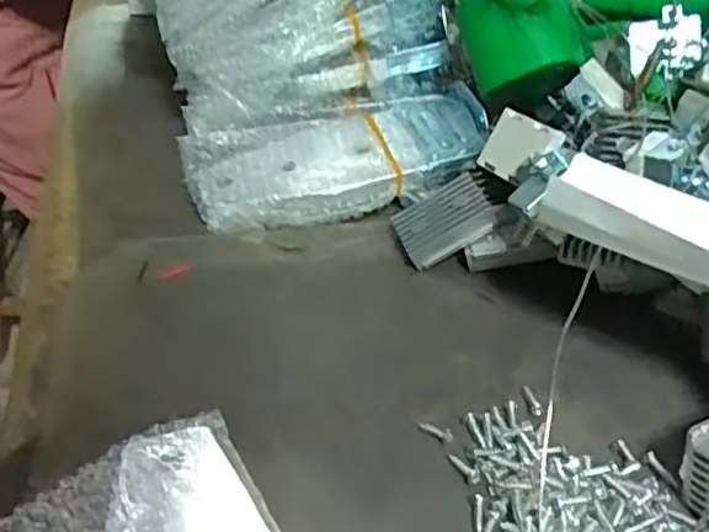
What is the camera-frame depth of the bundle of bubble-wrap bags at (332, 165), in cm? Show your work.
Edge pixels: (189, 193), (487, 135)
Real size parallel to the image plane ≈ 16.3 cm
Size in pixels = √((487 - 189)² + (193 - 135)²) = 304 px
Focal length ≈ 720 px
Depth = focal length · real size / size in pixels = 720 · 16.3 / 304 = 38.6 cm
